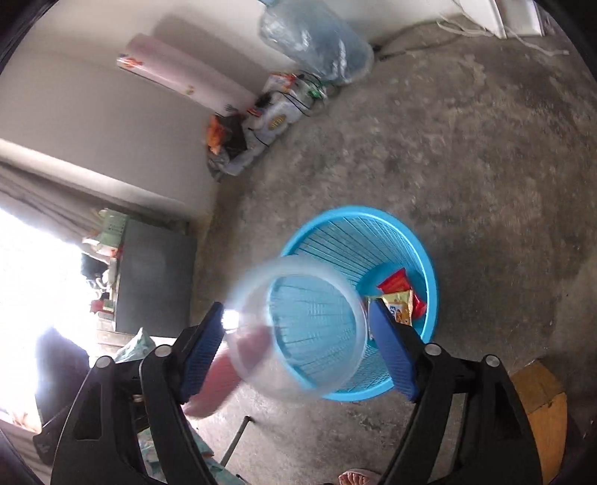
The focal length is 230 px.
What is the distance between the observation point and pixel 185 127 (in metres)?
1.041

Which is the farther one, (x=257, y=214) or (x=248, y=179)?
(x=248, y=179)

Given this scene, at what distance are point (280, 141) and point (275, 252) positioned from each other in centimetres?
47.0

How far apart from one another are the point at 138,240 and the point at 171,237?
0.186 m

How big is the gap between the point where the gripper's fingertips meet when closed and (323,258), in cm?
26.7

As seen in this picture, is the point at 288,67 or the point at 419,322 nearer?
the point at 419,322

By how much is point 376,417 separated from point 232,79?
133.3 centimetres

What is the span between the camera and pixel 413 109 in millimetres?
475

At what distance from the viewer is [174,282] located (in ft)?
3.468

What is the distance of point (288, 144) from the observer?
81.6cm

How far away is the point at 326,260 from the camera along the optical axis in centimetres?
39.9

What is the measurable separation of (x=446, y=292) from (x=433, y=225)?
13.6 cm

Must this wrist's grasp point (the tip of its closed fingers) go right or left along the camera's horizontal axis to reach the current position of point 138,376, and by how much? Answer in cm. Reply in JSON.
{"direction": "left", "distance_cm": 6.0}

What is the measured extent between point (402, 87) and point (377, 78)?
122mm

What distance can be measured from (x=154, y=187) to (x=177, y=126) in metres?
0.381

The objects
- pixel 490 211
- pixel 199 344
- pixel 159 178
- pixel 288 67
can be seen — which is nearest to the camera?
pixel 199 344

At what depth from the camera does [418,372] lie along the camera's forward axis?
65 mm

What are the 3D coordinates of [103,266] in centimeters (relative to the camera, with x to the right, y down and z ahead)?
(-125.4, 12.9, 110.3)

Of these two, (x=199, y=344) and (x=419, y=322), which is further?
(x=419, y=322)

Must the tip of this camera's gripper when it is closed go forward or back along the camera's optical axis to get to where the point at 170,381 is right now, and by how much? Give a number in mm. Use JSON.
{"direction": "back", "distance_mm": 68}

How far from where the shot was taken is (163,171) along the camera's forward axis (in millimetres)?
964

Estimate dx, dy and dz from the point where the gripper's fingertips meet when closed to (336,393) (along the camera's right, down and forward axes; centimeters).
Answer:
(4.9, 14.4, 10.9)

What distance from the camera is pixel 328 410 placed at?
17.83 inches

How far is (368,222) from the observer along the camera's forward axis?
29.4 centimetres

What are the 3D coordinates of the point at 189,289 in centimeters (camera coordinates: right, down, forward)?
(-56.6, 22.6, 111.3)

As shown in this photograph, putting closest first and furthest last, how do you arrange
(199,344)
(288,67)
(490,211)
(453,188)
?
(199,344)
(490,211)
(453,188)
(288,67)

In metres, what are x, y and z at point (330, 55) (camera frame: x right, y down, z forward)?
(0.119, -0.652, 0.576)
